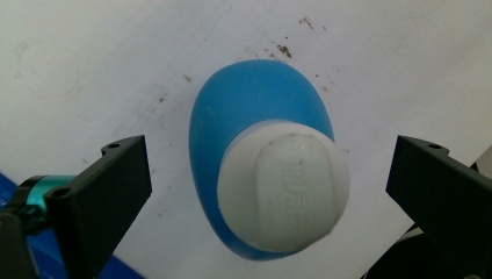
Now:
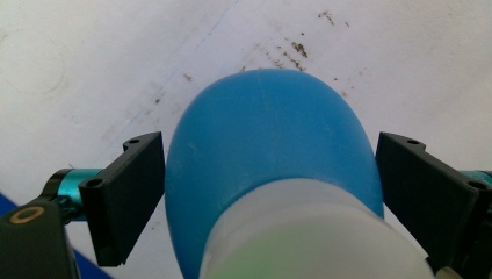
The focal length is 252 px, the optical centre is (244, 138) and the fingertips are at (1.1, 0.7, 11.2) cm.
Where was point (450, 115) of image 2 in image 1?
[419, 105]
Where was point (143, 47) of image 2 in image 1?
[147, 53]
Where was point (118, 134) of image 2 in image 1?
[127, 130]
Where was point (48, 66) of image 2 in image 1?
[63, 73]
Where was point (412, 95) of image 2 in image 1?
[384, 88]
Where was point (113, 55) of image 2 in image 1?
[121, 61]
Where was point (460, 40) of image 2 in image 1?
[421, 39]
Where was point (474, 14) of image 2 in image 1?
[431, 17]
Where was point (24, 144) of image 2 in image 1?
[42, 143]
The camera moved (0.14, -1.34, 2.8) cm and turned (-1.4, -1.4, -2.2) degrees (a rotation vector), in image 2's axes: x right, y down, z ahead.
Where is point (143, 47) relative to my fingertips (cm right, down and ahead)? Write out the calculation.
Match in image 1: (147, 53)
Lens distortion: small
Corrected for the turn = (147, 53) rotated by (1.4, 1.4, 2.2) degrees = (157, 43)
Disparity in x = 157 - 143 = 14 px
Pixels from centre = 157 - 244 = -87 px
Depth = (focal length * move right - pixels from centre * move ahead) / disparity = (252 * 0.14 - (-87) * 2.8) / 14 = (35.28 - (-243.6)) / 14 = 278.88 / 14 = 19.9 cm
Right of the camera ~ -8.1 cm
Down from the camera ~ -7.3 cm
Offset = (right, down, depth) - fingertips = (-8.1, -7.3, 19.9) - (1.1, 0.7, 11.2) = (-9.2, -8.0, 8.7) cm
If I closed now, would that point be between the fingertips? no
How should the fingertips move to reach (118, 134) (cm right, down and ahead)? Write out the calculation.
Match in image 1: (127, 130)
Lens distortion: small
Corrected for the turn = (127, 130) rotated by (1.4, 1.4, 2.2) degrees = (135, 120)
Disparity in x = 135 - 118 = 17 px
Pixels from centre = 135 - 244 = -109 px
Depth = (focal length * move right - pixels from centre * move ahead) / disparity = (252 * 0.14 - (-109) * 2.8) / 17 = (35.28 - (-305.2)) / 17 = 340.48 / 17 = 20.0 cm
Right of the camera = (x - centre x) * depth / focal length = (118 - 244) * 20.0 / 252 = -10.0 cm
Down from the camera = (y - centre y) * depth / focal length = (134 - 138) * 20.0 / 252 = -0.3 cm
Offset = (right, down, depth) - fingertips = (-10.0, -0.3, 20.0) - (1.1, 0.7, 11.2) = (-11.1, -1.0, 8.8) cm
If I closed now, would that point be between the fingertips? no
